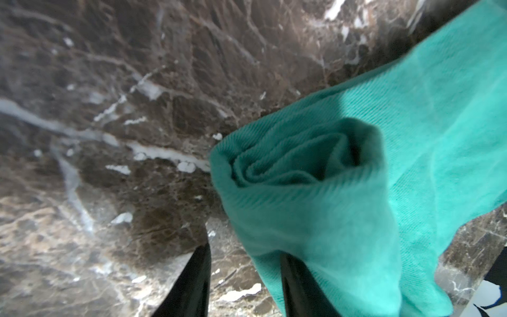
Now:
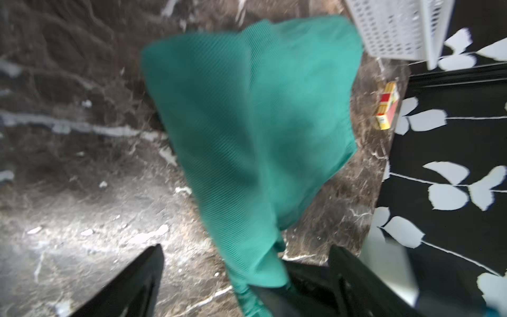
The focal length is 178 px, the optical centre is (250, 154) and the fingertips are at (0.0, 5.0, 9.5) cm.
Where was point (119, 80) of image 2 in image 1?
[256, 108]
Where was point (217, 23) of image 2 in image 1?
[384, 30]
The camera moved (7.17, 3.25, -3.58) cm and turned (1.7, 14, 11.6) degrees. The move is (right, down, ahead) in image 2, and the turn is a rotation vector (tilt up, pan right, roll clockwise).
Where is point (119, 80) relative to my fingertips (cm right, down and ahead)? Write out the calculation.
In image 1: (256, 108)
Lens distortion: small
Corrected for the turn = (256, 108) rotated by (-1.7, -14, -11.6) degrees = (203, 117)
Parallax in x = 203 - 119 = 84 px
Pixels from centre = 203 - 250 = -47 px
Depth = (focal length × move right - pixels from centre × move ahead) / parallax = (178 × 7.17 - (-47) × (-3.58)) / 84 = (1276.26 - 168.26) / 84 = 1108 / 84 = 13.2 cm
Right of the camera ≈ -9.8 cm
Down from the camera ≈ -5.2 cm
From the fingertips = (right, down, depth) - fingertips = (-9.8, -5.2, 13.2) - (0.0, 5.0, 9.5) = (-9.8, -10.2, 3.7) cm
Would closing now pinch that exact spot? no
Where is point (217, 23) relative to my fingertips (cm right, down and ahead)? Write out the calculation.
In image 1: (384, 30)
Lens distortion: small
Corrected for the turn = (384, 30) rotated by (-1.7, -14, -11.6) degrees = (302, 35)
Parallax in x = 302 - 217 = 85 px
Pixels from centre = 302 - 250 = 52 px
Depth = (focal length × move right - pixels from centre × move ahead) / parallax = (178 × 7.17 - 52 × (-3.58)) / 85 = (1276.26 - (-186.16)) / 85 = 1462.42 / 85 = 17.2 cm
Right of the camera ≈ -3.2 cm
Down from the camera ≈ -11.9 cm
From the fingertips = (right, down, depth) - fingertips = (-3.2, -11.9, 17.2) - (0.0, 5.0, 9.5) = (-3.2, -16.9, 7.7) cm
Would closing now pinch that exact spot? no
